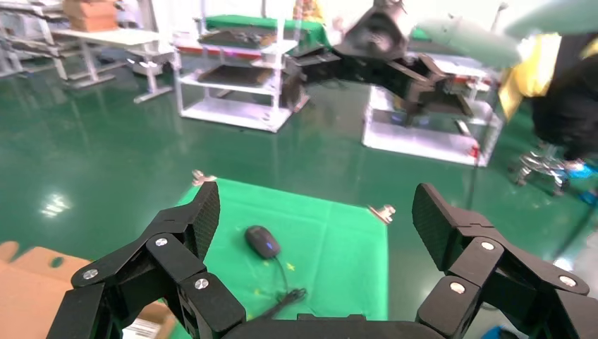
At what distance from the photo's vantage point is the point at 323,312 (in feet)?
1.919

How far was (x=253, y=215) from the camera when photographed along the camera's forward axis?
2.532 feet

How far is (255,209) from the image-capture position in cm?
79.0

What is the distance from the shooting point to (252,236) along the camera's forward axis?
2.226ft

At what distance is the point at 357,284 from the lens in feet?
2.093

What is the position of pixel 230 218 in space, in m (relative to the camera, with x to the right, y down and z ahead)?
(-0.170, 0.112, 0.758)

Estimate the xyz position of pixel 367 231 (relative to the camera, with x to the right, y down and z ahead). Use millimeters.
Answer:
(166, 143, 758)

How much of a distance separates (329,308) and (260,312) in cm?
13.3

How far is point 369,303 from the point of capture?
60.8 centimetres

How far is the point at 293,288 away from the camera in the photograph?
24.46 inches

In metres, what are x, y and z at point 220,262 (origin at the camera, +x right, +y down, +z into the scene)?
(-0.171, 0.191, 0.658)

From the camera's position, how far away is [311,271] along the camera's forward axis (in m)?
0.655

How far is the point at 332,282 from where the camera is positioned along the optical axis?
0.638 m
